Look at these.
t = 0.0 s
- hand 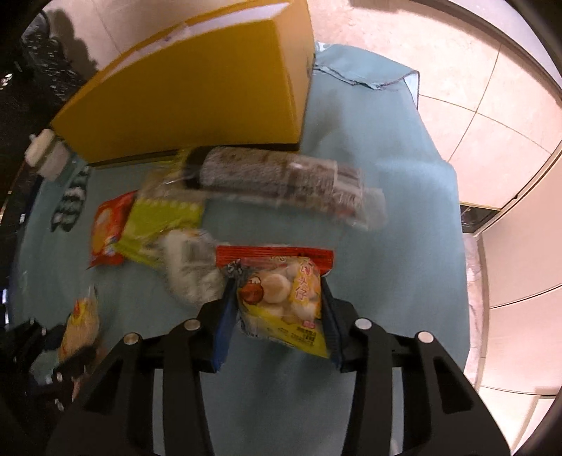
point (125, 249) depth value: 14.9 centimetres.
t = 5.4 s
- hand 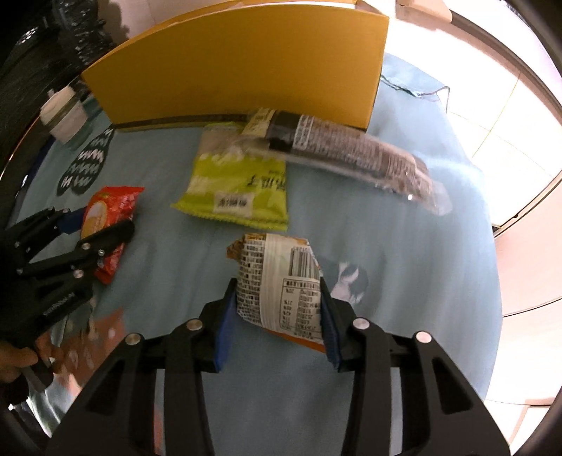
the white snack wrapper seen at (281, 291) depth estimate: 9.4 centimetres.
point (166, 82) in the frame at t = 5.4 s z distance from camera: 14.8 centimetres.
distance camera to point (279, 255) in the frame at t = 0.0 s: 12.2 centimetres.
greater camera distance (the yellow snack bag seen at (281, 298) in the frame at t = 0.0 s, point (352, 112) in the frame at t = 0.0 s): Point (352, 112) in the frame at t = 0.0 s.
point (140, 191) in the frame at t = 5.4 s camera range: 14.7 centimetres.
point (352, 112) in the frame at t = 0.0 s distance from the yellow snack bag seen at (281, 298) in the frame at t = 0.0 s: 19.6 centimetres.
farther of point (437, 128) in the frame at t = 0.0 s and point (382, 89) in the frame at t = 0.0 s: Point (437, 128) in the frame at t = 0.0 s.
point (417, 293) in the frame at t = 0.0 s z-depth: 11.4 centimetres.
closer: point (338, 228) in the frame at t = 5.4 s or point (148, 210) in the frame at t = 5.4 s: Point (338, 228) in the frame at t = 5.4 s.
